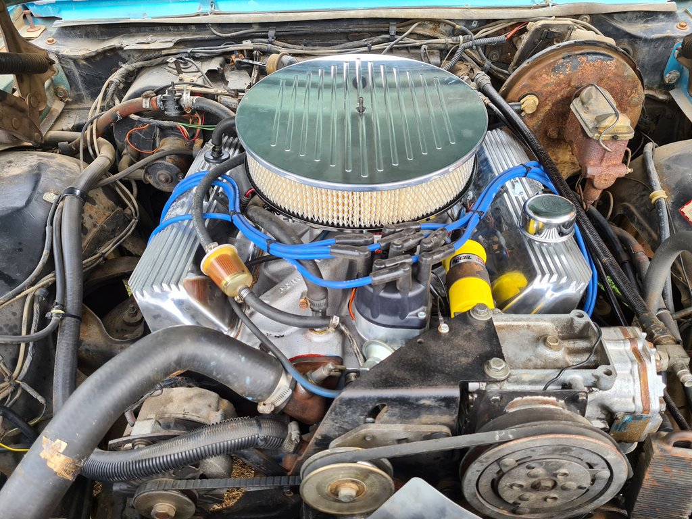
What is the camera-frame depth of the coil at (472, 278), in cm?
70.6
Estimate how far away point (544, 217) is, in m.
0.739
